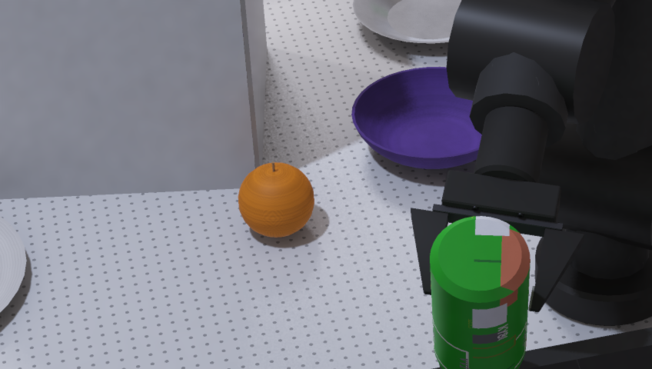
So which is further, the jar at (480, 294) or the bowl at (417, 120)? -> The bowl
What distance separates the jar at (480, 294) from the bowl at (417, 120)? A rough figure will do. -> 0.6 m
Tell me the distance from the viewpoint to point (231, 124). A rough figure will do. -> 1.7 m
